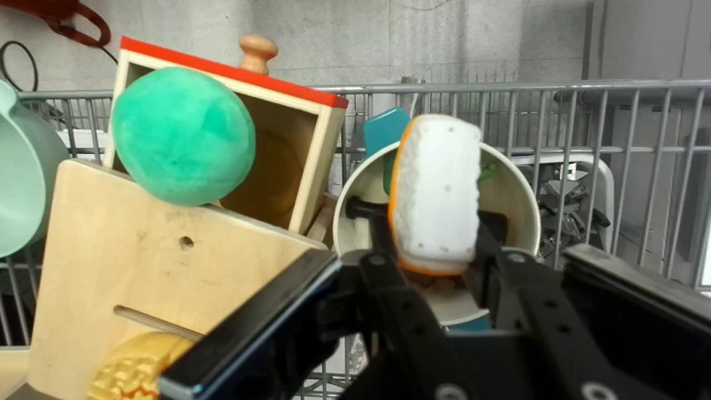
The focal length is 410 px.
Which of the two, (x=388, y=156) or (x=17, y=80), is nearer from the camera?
(x=388, y=156)

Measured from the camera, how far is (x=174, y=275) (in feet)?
0.73

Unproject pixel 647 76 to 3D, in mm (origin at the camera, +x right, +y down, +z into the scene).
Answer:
(481, -203, 670)

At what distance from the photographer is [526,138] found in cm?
91.9

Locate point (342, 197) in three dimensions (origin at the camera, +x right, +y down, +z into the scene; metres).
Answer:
(-0.008, -0.002, 0.256)

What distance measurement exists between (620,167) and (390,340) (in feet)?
2.70

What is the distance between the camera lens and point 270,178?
28.3cm

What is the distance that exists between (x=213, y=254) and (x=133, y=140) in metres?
0.07

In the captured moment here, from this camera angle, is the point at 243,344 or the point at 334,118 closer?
the point at 243,344

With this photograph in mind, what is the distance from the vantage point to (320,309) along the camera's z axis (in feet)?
0.35

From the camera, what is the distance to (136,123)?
17.3 cm

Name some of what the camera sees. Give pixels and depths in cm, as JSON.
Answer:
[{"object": "apple slice", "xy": [441, 188], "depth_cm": 15.1}, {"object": "shelf", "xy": [555, 86], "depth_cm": 27.9}]

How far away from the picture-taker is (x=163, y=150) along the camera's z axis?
0.17m

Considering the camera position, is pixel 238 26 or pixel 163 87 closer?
pixel 163 87

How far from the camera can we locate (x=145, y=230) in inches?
8.58

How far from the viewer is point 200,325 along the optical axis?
229mm

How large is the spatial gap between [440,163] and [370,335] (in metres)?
0.07

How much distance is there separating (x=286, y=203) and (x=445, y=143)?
0.505 feet
